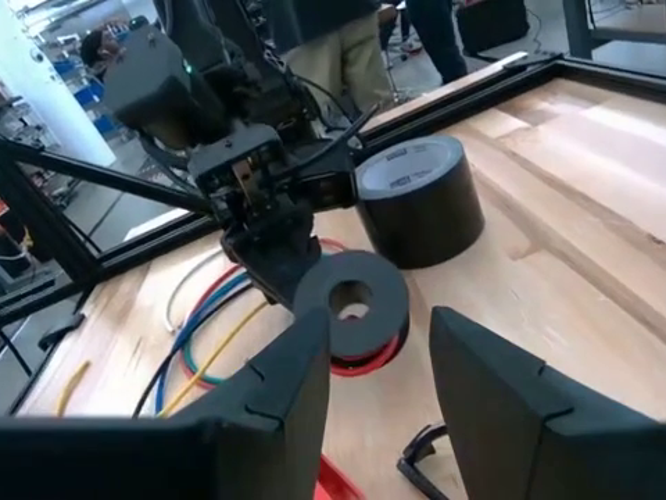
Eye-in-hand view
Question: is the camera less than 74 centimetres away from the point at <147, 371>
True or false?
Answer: True.

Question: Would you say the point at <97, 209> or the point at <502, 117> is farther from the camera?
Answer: The point at <97, 209>.

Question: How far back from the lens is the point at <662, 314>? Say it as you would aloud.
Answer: Twenty-five centimetres.

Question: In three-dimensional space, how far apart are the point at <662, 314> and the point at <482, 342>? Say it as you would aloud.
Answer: Twenty-four centimetres.

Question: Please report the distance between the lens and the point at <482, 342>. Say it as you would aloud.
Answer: Eight centimetres.

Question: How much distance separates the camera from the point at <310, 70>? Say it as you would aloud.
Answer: One hundred fifty-four centimetres.

